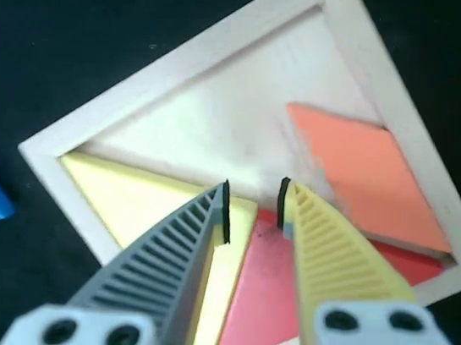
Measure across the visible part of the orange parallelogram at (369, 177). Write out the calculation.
Actual size: about 2.5 cm
Edges: (337, 197), (403, 158)
Size in pixels = sqrt((403 - 337)^2 + (197 - 158)^2) = 77 px
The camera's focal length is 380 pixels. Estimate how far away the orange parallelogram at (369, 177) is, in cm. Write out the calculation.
Depth = focal length * actual size / size in pixels = 380 * 2.5 / 77 = 12.3 cm
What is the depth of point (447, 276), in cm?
13.7
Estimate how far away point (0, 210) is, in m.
0.14
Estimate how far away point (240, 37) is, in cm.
12.2
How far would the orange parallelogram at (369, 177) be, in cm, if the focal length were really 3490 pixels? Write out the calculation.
Depth = focal length * actual size / size in pixels = 3490 * 2.5 / 77 = 113.3 cm
